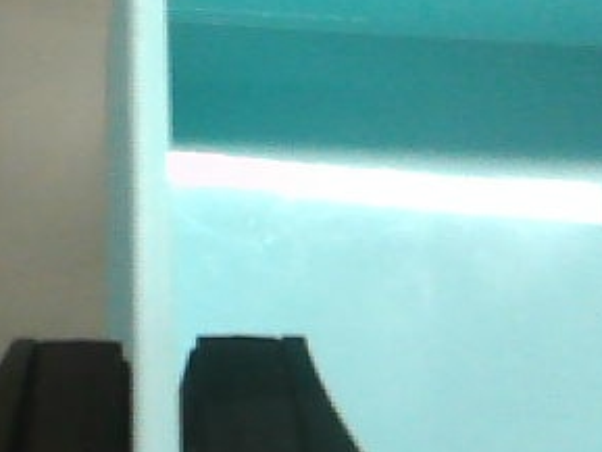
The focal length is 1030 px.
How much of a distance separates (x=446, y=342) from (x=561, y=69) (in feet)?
0.624

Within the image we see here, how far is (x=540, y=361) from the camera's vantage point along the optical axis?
0.255 meters

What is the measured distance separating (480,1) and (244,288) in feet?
0.521

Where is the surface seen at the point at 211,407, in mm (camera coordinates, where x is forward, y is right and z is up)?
(95, -8, -16)

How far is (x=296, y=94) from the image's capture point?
33.0cm

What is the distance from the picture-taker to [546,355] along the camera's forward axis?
257 millimetres

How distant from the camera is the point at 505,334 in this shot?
0.843 ft

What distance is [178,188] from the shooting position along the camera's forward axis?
0.891 ft

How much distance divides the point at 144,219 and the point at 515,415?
0.156 meters

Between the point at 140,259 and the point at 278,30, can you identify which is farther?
the point at 278,30

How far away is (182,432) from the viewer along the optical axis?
95 millimetres

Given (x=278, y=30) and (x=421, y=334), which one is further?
(x=278, y=30)

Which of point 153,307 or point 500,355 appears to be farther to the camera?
point 500,355

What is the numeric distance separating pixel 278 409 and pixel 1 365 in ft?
0.104

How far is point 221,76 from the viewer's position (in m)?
0.337

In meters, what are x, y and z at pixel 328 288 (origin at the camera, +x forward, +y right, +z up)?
(0.250, 0.006, -0.015)

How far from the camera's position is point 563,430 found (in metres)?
0.246
